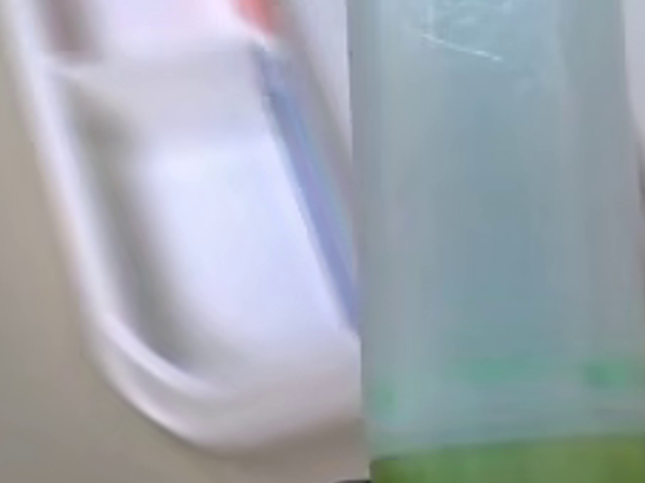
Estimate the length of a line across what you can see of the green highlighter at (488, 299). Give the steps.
Actual size ≈ 2.4 cm
Edges: (366, 306), (644, 291)
Apparent size = √((644 - 366)² + (306 - 291)²) = 278 px
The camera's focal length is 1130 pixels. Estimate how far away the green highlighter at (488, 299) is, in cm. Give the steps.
Depth = focal length · actual size / apparent size = 1130 · 2.4 / 278 = 9.8 cm
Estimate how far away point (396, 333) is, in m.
0.096
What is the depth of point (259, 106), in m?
0.197
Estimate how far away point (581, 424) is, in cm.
9.2
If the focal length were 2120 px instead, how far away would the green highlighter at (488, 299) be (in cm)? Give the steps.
Depth = focal length · actual size / apparent size = 2120 · 2.4 / 278 = 18.3 cm
